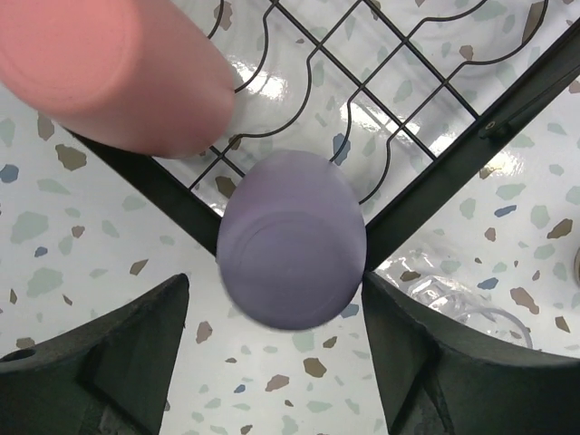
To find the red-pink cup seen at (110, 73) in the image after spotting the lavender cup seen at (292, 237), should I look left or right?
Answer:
left
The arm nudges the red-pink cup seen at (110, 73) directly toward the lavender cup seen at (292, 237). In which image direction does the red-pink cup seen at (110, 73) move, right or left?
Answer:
right
